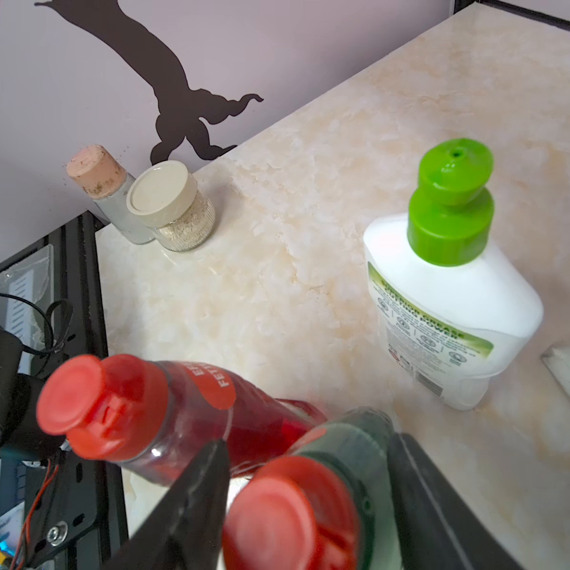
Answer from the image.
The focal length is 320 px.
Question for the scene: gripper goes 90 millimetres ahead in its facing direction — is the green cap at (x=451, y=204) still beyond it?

No.

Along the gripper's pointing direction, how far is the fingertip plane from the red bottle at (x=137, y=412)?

6 millimetres.

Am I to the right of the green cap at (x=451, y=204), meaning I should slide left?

No.

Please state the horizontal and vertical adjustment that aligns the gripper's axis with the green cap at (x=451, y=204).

48 millimetres to the right, 59 millimetres up.

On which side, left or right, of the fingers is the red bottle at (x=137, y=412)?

Left.

